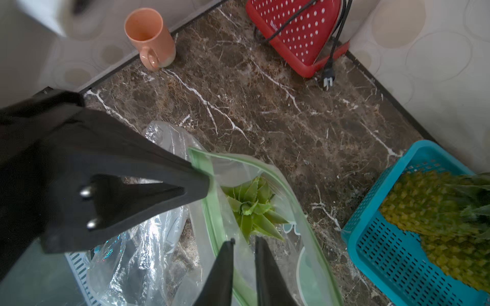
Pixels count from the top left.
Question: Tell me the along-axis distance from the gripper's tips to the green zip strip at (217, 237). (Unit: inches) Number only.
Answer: 1.1

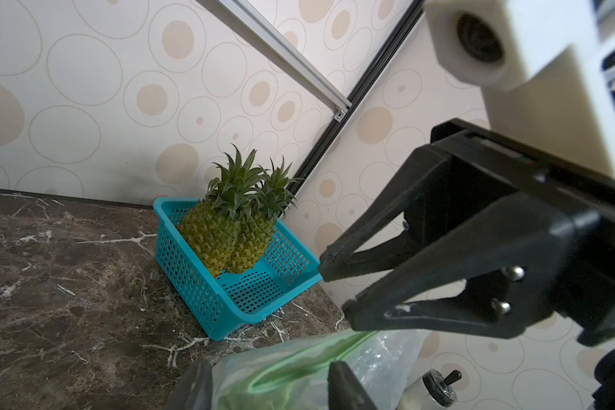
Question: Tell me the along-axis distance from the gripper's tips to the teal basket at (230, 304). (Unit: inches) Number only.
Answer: 9.3

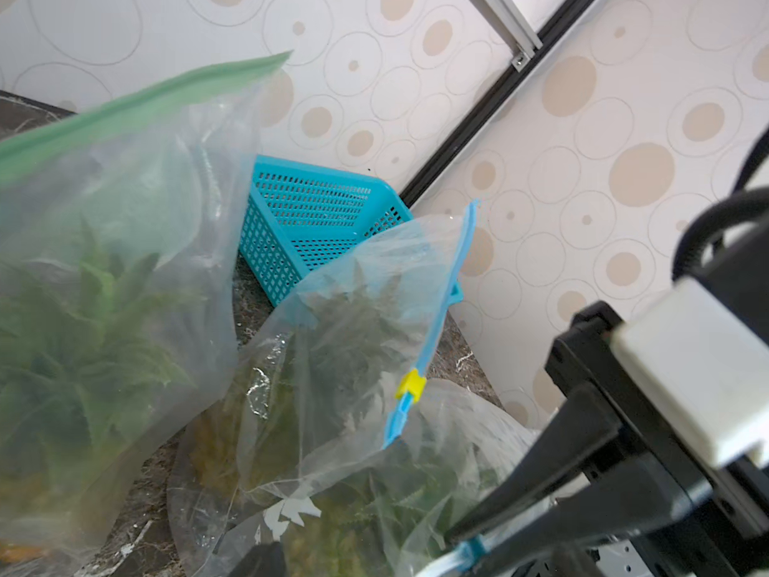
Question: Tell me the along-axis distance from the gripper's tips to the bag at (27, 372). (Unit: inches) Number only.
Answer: 3.7

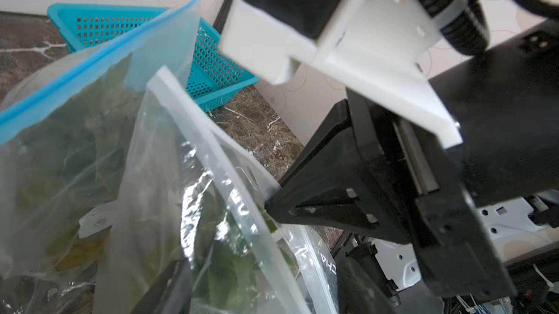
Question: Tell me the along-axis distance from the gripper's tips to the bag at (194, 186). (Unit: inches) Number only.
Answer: 2.0

